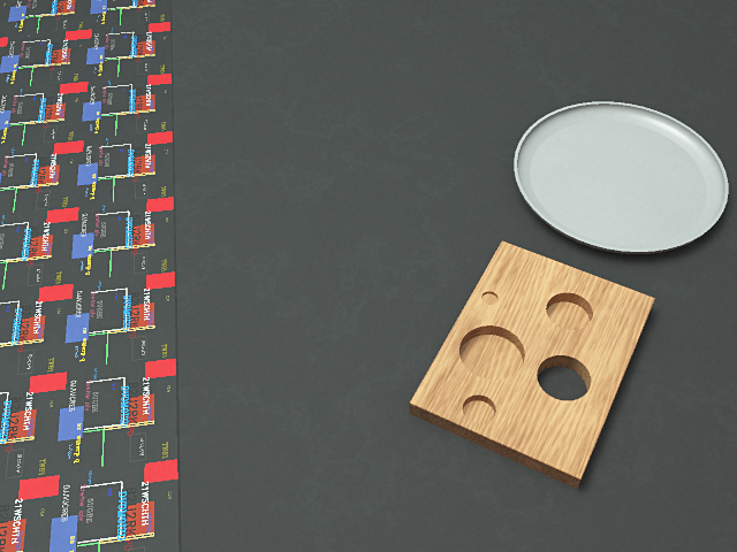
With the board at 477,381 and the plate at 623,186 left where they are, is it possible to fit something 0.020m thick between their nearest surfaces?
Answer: Yes.
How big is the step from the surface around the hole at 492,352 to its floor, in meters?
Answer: About 0.011m.
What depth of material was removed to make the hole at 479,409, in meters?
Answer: About 0.007m.
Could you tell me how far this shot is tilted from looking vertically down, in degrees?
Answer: About 38°.
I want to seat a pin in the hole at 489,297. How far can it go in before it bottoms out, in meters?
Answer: About 0.003m.
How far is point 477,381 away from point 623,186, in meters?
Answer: About 0.236m.
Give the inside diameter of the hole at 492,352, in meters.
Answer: About 0.045m.
